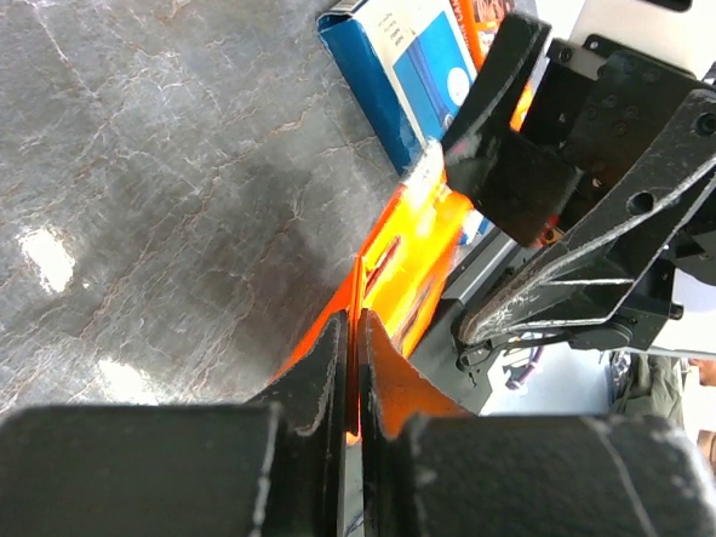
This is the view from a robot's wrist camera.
range to pixel x=548, y=332 = 17.3 inches.
pixel x=523, y=36 depth from viewpoint = 7.9 inches.
farther of pixel x=297, y=158 and pixel x=95, y=320 = Pixel x=297, y=158.
less depth (pixel x=119, y=372 vs pixel x=240, y=387) = Pixel x=119, y=372.
depth of pixel x=160, y=43 = 8.8 inches.
measured distance pixel x=523, y=36 to pixel x=548, y=332 = 12.1 inches.
